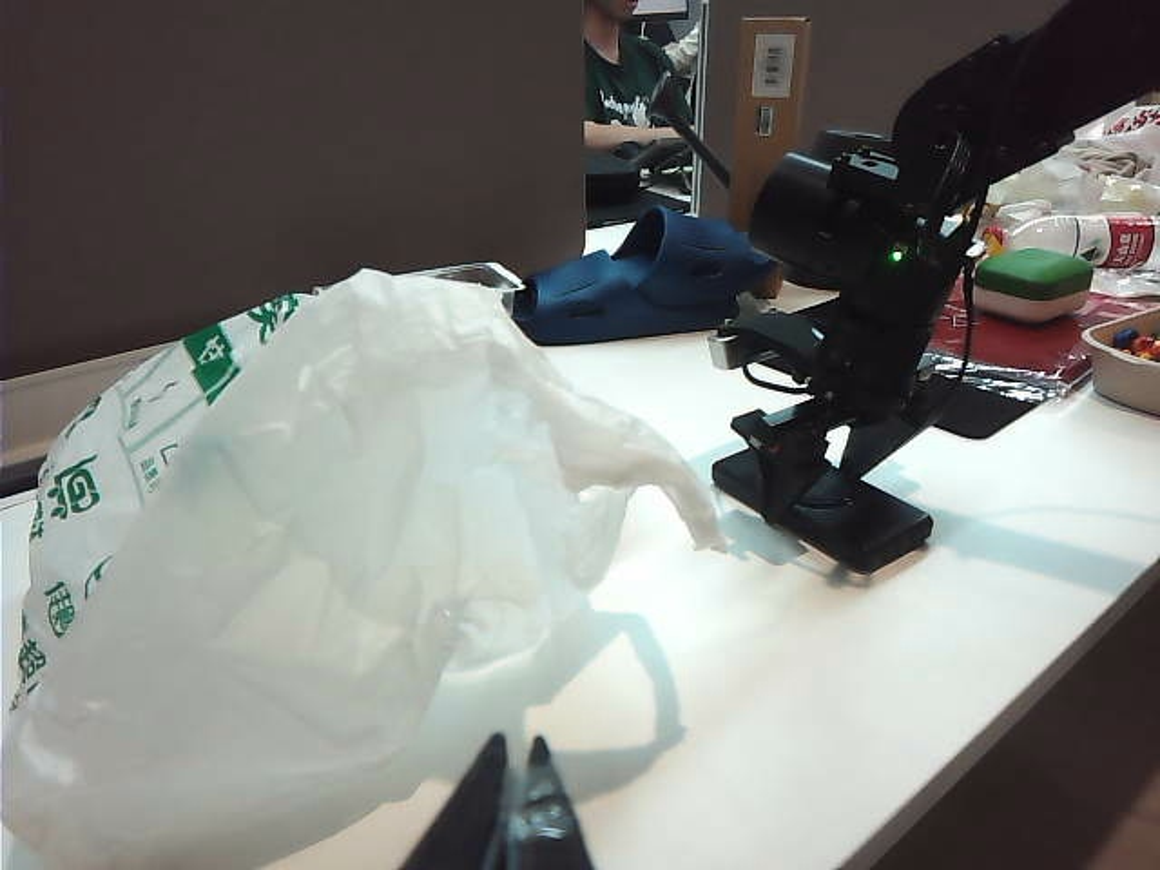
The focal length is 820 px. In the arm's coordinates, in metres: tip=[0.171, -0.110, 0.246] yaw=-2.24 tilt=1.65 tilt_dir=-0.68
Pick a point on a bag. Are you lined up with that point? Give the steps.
Bag: at (310, 580)
Going straight down, the gripper lands: below the picture
Offset right in the picture ≈ -0.109 m
Offset up in the picture ≈ 0.192 m
Picture right, in the arm's axes = (cos(yaw), sin(yaw)) = (cos(-2.24), sin(-2.24)) = (-0.620, -0.784)
Picture up, in the arm's axes = (-sin(yaw), cos(yaw)) = (0.784, -0.620)
Move = offset right * picture right + offset up * picture up = -0.109 * (-0.620, -0.784) + 0.192 * (0.784, -0.620) = (0.218, -0.034) m
Goal = tip + move = (0.171, -0.110) + (0.218, -0.034) = (0.389, -0.144) m
Distance to move = sqrt(0.218^2 + (-0.034)^2) = 0.221 m
Lined up (within 0.02 m)? 0.221 >= 0.02, so no
